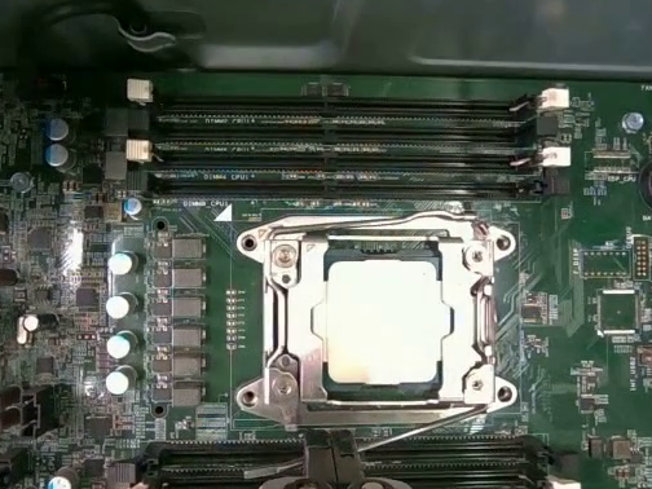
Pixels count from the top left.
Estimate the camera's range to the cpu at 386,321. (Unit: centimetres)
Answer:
18.1 cm.
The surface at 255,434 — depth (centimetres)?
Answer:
About 18.2 cm from the camera.
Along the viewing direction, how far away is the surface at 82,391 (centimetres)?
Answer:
Maybe 17.7 cm.
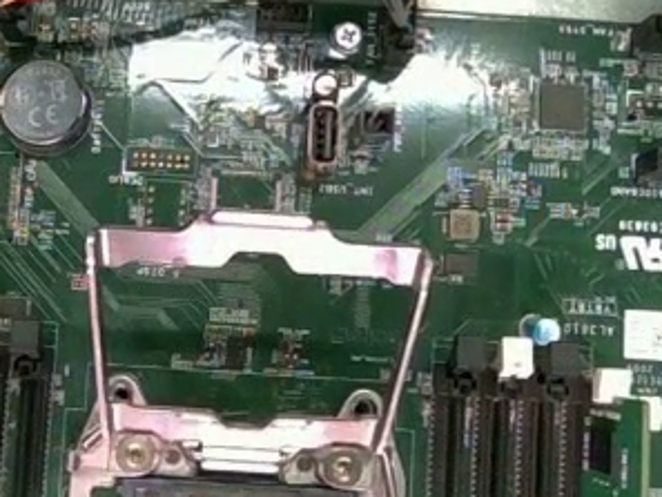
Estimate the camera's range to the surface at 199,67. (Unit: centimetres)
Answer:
20.9 cm.
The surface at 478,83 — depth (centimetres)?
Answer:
About 21.7 cm from the camera.
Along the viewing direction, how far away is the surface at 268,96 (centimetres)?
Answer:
Maybe 21.0 cm.
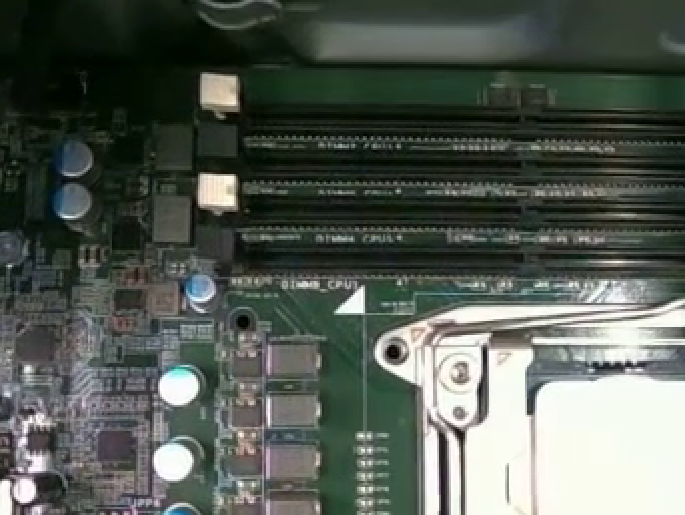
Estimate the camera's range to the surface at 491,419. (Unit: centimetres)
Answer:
16.0 cm.
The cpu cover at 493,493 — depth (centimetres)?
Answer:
About 15.7 cm from the camera.
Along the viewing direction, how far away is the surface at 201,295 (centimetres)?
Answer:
Maybe 16.1 cm.
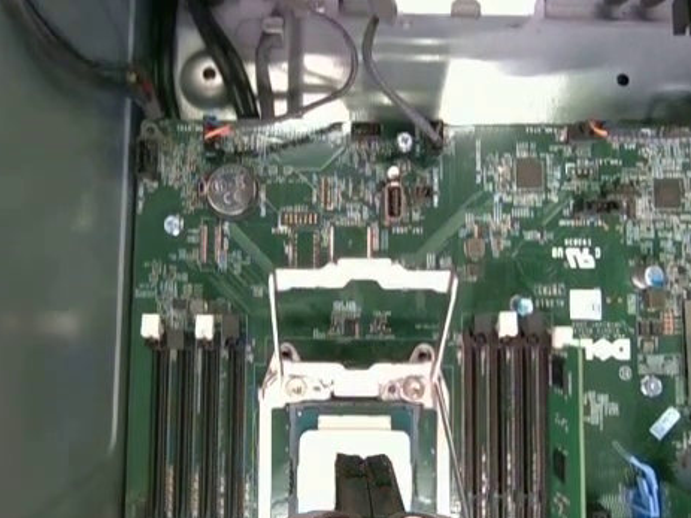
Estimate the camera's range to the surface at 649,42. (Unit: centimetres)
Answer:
26.4 cm.
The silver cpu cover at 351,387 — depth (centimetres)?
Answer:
About 23.3 cm from the camera.
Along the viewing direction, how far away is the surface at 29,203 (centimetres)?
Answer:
Maybe 16.0 cm.
